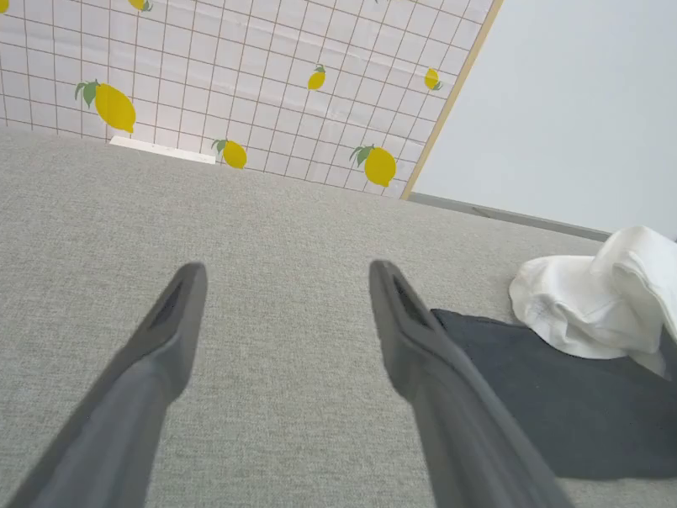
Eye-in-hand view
Input: Which is closest to the camera between the spot at 304,115 and the sleeve at 576,394?
Output: The sleeve at 576,394.
Input: Which is closest to the camera between the spot at 51,376 and the spot at 406,167?
Output: The spot at 51,376.
Input: Which is closest to the camera between the spot at 266,441 and the spot at 515,391?
Output: The spot at 266,441.
Input: Which is closest to the camera between the spot at 22,119 and the spot at 419,187?
Output: The spot at 22,119.
Input: The spot at 22,119 and the sleeve at 576,394: distance? Use millimetres.
Output: Approximately 980 mm.
